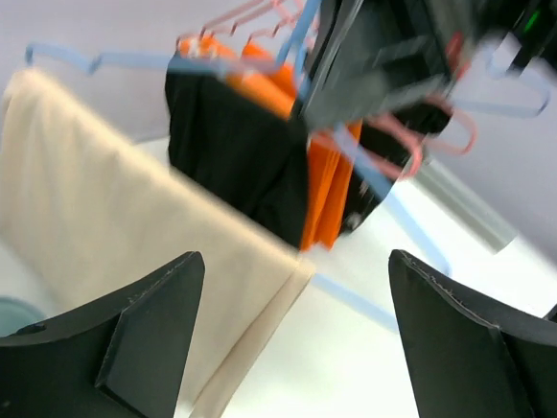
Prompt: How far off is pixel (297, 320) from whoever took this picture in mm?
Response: Close to 581 mm.

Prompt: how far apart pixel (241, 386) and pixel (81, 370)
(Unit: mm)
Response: My estimate is 482 mm.

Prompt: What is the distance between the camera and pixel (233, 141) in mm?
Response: Estimated at 439 mm.

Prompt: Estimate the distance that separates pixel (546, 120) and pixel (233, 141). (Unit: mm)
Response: That's roughly 699 mm.

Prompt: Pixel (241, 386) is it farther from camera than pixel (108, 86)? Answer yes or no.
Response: no

